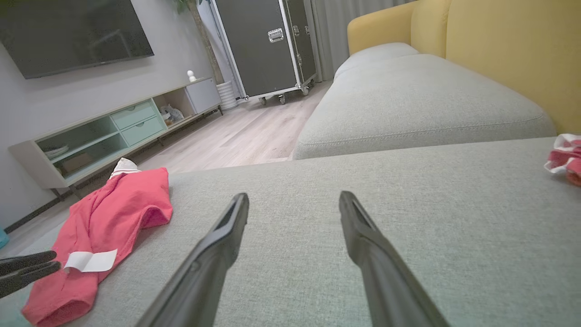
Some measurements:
How far back is the point at (262, 12) relative to the garment seen at (104, 218), as seen by the camera?
Options: 1.86 metres | 1.27 metres
1.86 metres
Not the pixel distance, the real one: how far is the garment seen at (104, 218) from the point at (199, 40)?
Options: 10.12 metres | 3.60 metres | 6.03 metres | 16.98 metres
3.60 metres
I'm wondering how far the point at (209, 29) is from the point at (42, 200).
Options: 1.32 metres | 2.89 metres | 6.33 metres
2.89 metres
What's the straight distance from the point at (477, 269) over to the point at (77, 56)?
Options: 4.04 metres | 2.65 metres
2.65 metres
How far away from the viewer does the point at (477, 269) sit?
Options: 0.32 metres | 0.16 metres
0.16 metres
Depth of the point at (209, 29) from the viewer?
Options: 1.63 metres | 3.17 metres | 0.84 metres | 0.43 metres
3.17 metres
is the point at (392, 197) nearer to camera compared to the point at (42, 200)
Options: No | Yes
Yes
